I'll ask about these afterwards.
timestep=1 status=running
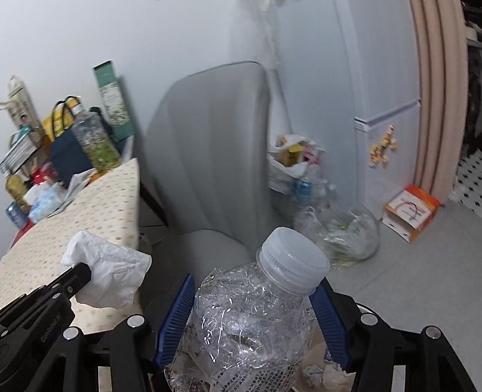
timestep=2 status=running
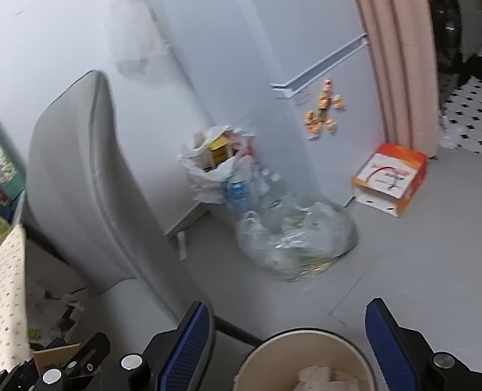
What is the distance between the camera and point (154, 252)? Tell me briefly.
The depth of point (154, 252) is 16.7 inches.
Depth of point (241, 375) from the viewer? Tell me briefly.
The camera is separated from point (241, 375) by 17.2 inches.
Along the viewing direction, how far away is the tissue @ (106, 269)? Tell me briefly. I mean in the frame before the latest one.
The range from the camera to the tissue @ (106, 269) is 7.3 inches.
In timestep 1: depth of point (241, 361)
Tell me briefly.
Point (241, 361) has a depth from the camera of 3.7 inches.
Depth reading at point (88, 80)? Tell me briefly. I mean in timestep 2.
The estimated depth of point (88, 80) from the camera is 15.1 inches.
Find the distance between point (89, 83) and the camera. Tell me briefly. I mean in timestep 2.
Measured from the camera, point (89, 83) is 14.9 inches away.
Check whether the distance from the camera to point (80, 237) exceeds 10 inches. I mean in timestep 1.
no
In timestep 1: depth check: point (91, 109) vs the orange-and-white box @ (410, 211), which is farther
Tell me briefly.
Of point (91, 109) and the orange-and-white box @ (410, 211), the camera is farther from the orange-and-white box @ (410, 211).
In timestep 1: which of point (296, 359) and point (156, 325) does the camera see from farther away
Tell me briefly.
Of point (296, 359) and point (156, 325), the one farther from the camera is point (296, 359).
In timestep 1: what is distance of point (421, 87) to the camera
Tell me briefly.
The range from the camera to point (421, 87) is 29.2 inches.
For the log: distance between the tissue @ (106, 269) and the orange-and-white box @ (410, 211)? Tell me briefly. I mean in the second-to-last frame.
Between the tissue @ (106, 269) and the orange-and-white box @ (410, 211), the distance is 46.5 inches.
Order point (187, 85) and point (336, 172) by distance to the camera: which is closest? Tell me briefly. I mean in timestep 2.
In the comparison between point (187, 85) and point (336, 172), the closer to the camera is point (336, 172).
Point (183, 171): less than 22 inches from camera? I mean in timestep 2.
no
